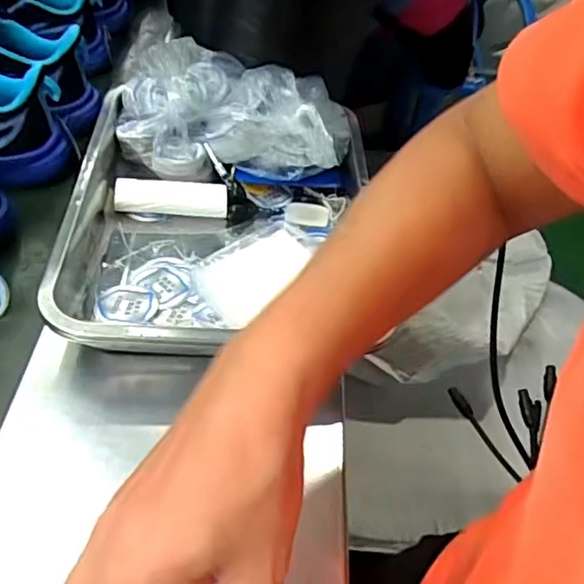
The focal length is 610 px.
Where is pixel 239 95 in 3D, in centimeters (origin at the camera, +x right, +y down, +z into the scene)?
(-5.1, -19.3, 59.4)

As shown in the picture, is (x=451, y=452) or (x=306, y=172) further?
(x=451, y=452)

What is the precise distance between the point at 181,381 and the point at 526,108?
334 millimetres

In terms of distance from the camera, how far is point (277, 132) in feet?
1.92

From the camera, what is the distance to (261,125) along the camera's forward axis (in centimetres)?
58.1

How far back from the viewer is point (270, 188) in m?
0.62

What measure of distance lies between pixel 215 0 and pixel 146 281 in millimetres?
369

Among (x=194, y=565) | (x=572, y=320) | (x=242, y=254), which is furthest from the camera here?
(x=572, y=320)

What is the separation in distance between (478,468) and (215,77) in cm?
77.5

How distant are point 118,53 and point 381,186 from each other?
2.354 feet

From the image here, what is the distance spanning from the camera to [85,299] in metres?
0.52

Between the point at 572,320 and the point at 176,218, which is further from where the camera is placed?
the point at 572,320

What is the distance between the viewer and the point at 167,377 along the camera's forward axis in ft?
1.60

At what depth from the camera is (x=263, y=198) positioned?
2.041 ft

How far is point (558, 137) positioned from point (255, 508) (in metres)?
0.18

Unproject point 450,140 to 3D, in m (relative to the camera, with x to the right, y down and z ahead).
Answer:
(0.080, -0.076, 0.306)

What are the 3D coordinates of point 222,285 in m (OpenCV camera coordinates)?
(-0.058, -0.005, 0.505)

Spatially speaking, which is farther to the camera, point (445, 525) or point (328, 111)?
point (445, 525)

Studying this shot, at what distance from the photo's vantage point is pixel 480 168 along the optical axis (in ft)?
0.99

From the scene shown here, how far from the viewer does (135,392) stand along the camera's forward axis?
1.605 feet

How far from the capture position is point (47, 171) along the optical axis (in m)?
0.65

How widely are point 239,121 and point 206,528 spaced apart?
448 millimetres

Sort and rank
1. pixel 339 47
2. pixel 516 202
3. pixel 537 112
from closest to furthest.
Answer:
pixel 537 112 → pixel 516 202 → pixel 339 47
